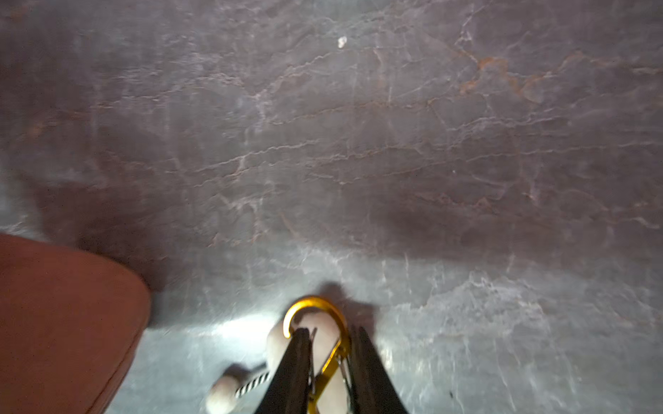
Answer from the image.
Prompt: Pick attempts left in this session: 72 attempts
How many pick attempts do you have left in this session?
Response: 72 attempts

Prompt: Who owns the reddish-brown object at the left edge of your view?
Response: Can't tell from the photo.

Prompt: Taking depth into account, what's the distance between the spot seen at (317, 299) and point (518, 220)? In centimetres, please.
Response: 13.7 cm.

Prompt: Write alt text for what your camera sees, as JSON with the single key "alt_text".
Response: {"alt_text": "A grey, veined stone-like surface with a curved gold item by dark gripper tips and a reddish-brown object at the left edge."}

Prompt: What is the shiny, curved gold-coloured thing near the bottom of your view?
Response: It looks like a gold-coloured metal hook or loop, though I can't tell exactly what it belongs to.

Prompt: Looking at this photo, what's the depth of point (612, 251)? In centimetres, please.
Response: 14.6 cm.

